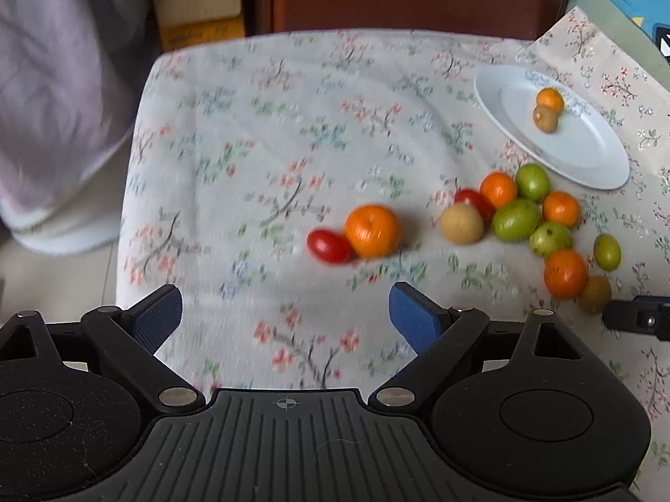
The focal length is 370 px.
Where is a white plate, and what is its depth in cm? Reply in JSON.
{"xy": [583, 151], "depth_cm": 29.7}
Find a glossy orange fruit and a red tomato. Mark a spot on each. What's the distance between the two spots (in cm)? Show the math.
Glossy orange fruit: pixel (561, 207), depth ≈ 21.9 cm
Red tomato: pixel (326, 245), depth ≈ 21.1 cm
Difference in the image plane ≈ 18.0 cm
Depth difference = 21.9 - 21.1 = 0.8 cm
Distance = √(difference in the image plane² + depth difference²) = √(18.0² + 0.8²) = 18.0 cm
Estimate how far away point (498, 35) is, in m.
0.431
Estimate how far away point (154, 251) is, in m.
0.217
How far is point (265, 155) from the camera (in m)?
0.281
